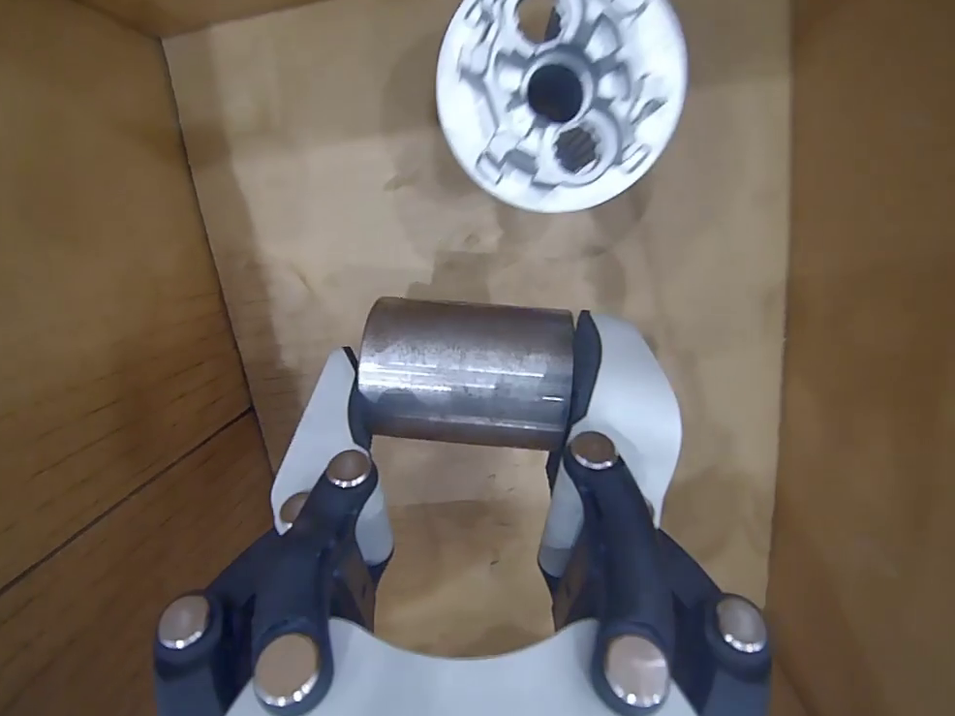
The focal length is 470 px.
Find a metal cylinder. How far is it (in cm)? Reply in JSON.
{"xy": [444, 370], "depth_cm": 10.8}
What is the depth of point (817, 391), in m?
0.155
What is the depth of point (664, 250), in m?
0.172
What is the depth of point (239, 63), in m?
0.160
